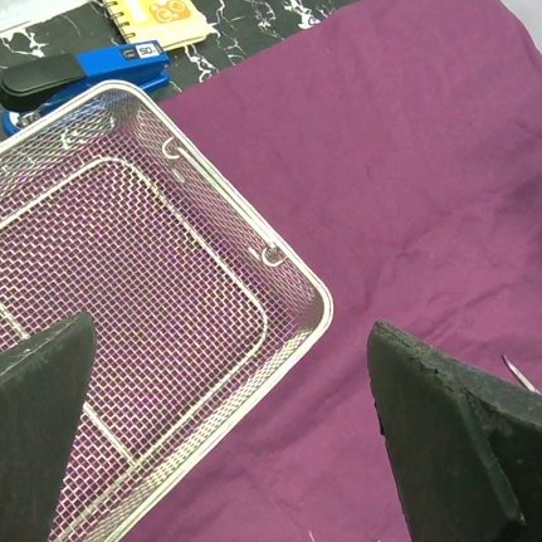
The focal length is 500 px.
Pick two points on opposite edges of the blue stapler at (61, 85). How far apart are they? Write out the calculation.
True size ≈ 14.3 cm
Opposite edges: (1, 104), (165, 53)
Size in pixels = √((165 − 1)² + (104 − 53)²) = 172 px
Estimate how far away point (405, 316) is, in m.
0.443
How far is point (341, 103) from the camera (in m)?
0.498
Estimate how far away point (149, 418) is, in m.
0.370
